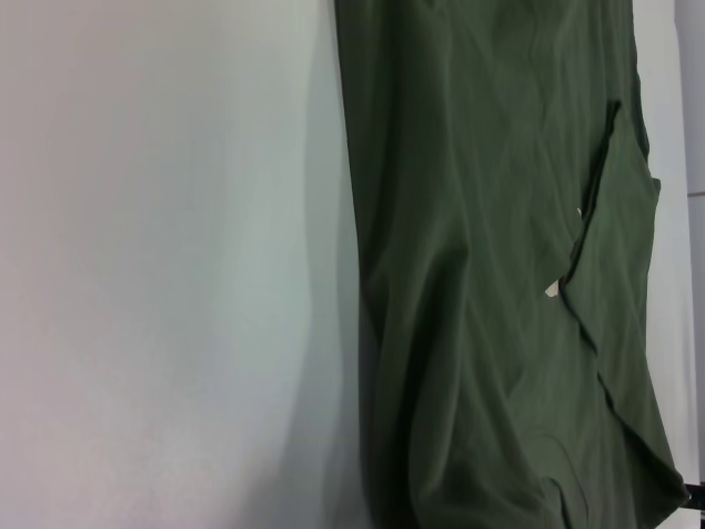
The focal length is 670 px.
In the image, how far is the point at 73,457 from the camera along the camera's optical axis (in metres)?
0.120

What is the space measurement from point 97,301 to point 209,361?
3.1cm

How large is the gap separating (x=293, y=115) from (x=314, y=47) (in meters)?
0.024

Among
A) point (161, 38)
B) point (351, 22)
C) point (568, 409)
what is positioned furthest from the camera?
point (568, 409)

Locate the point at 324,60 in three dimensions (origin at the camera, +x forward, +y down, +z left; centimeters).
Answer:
(19.5, -5.9, 0.8)

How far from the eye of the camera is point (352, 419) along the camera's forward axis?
19.4 cm

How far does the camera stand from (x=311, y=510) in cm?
17.6

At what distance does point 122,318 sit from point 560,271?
26.6 centimetres

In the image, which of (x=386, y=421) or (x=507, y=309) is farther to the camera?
(x=507, y=309)

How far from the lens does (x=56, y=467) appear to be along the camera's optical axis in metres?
0.117

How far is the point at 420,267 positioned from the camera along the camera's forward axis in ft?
0.676

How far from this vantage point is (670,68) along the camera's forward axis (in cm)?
75.9

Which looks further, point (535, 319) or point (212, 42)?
point (535, 319)

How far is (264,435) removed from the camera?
0.162 m

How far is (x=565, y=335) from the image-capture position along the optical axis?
0.362 metres

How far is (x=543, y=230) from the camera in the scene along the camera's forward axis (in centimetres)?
33.1

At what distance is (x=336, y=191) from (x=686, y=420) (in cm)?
64.3

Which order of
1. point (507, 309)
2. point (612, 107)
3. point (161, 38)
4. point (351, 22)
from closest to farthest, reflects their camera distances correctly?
point (161, 38) < point (351, 22) < point (507, 309) < point (612, 107)

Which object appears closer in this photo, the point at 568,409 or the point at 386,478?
the point at 386,478

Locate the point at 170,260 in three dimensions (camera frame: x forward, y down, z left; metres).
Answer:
(0.142, -0.001, 0.038)

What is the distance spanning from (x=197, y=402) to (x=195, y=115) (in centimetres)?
6.3

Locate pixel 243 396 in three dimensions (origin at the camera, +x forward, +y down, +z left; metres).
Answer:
(0.157, 0.031, 0.025)
